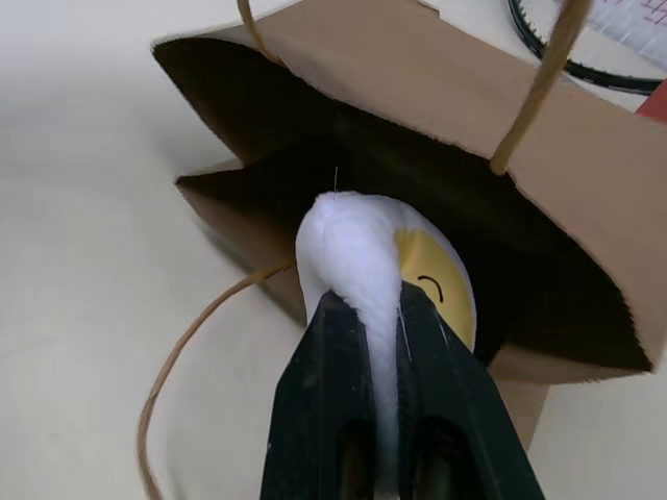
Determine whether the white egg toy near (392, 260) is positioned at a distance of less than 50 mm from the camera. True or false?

False.

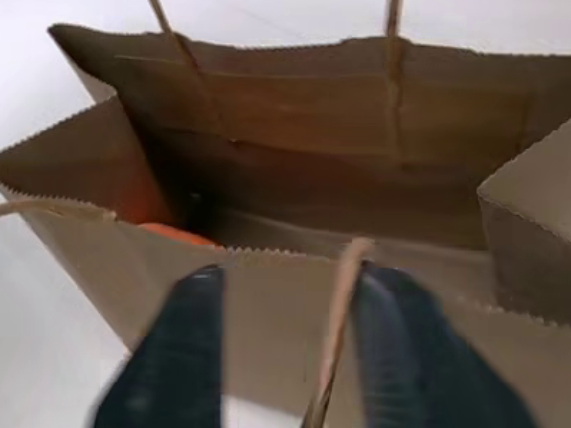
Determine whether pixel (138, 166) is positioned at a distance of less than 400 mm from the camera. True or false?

True.

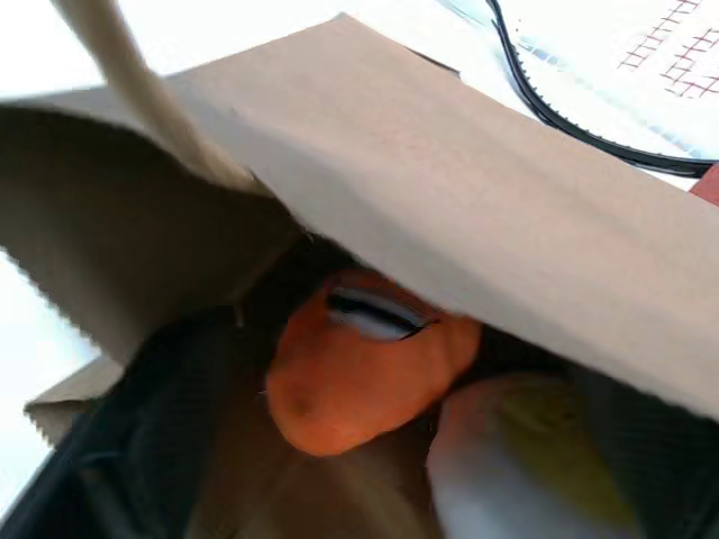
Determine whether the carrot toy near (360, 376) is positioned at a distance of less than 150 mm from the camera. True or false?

True.

